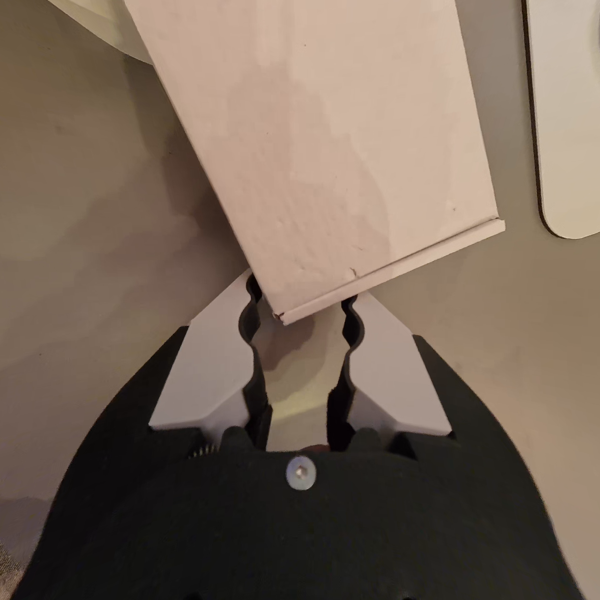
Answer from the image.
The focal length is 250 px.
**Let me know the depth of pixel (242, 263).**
around 154 millimetres

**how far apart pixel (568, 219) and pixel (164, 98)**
around 261 millimetres

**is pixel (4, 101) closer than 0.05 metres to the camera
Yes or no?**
no

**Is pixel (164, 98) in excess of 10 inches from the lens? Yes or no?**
no

